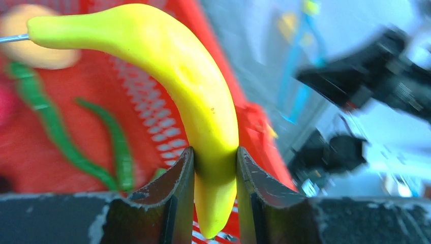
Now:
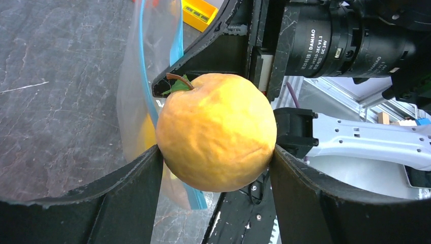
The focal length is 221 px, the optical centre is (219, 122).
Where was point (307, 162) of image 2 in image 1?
[332, 181]
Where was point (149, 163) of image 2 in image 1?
on the gripper
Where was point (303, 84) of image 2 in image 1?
[344, 122]
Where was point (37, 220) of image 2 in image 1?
on the gripper
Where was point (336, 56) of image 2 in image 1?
out of view
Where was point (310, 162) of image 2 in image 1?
[332, 182]
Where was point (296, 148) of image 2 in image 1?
[350, 162]
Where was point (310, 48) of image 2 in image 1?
out of view
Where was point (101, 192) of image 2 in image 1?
on the gripper
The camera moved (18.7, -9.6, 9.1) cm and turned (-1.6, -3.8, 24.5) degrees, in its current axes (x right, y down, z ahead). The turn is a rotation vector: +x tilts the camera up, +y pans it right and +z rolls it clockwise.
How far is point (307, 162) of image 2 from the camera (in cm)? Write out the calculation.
In image 1: (332, 181)
Lens distortion: small
Corrected for the turn = (332, 181) rotated by (1.6, 3.8, -24.5) degrees = (364, 120)
Parallax in x = 364 − 307 = 57 px
Pixels from centre = 364 − 219 = 145 px
Depth = (focal length × move right − pixels from centre × move ahead) ÷ parallax = (221 × 18.7 − 145 × 9.1) ÷ 57 = (4132.7 − 1319.5) ÷ 57 = 2813.2 ÷ 57 = 49.4 cm
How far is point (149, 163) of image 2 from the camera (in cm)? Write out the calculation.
In image 1: it moves with the camera, so can't triangulate
Estimated depth ≈ 11.3 cm
